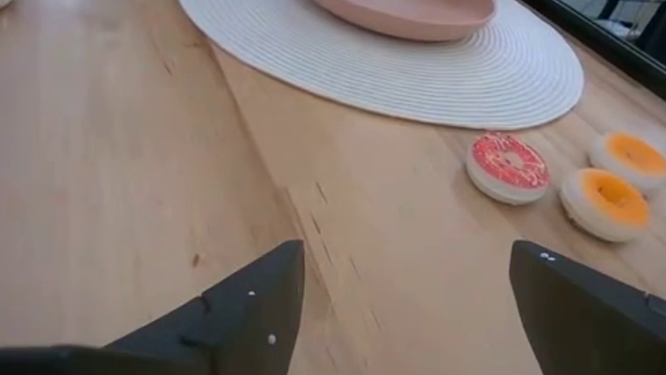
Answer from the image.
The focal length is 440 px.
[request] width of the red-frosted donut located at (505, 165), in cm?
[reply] 4.6 cm
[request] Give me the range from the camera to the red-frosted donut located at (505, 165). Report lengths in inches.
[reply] 9.6 in
